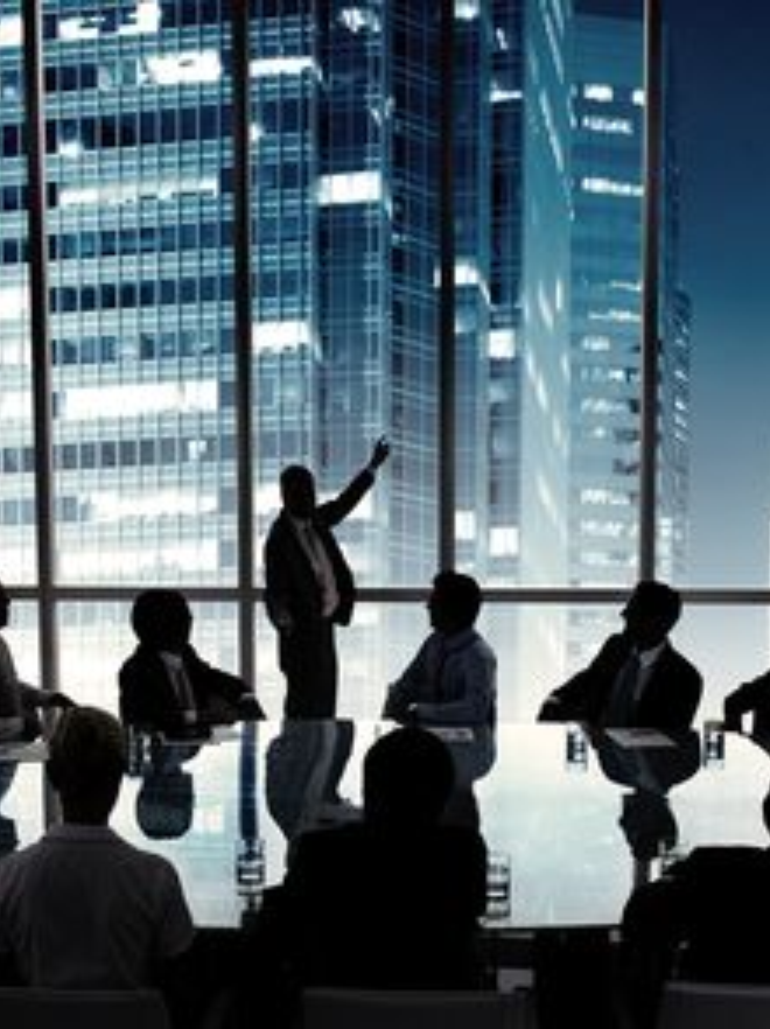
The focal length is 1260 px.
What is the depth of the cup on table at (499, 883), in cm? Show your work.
Edge pixels: (501, 855), (497, 921)
Real size ≈ 14.4 cm
Size in the image = √((501 - 497)² + (921 - 855)²) = 66 px
Distance = focal length × real size / size in the image = 1260 × 14.4 / 66 = 274.9 cm
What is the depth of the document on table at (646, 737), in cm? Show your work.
Edge pixels: (608, 739), (673, 739)
Real size ≈ 24.3 cm
Size in the image = 673 - 608 = 65 px
Distance = focal length × real size / size in the image = 1260 × 24.3 / 65 = 471.0 cm
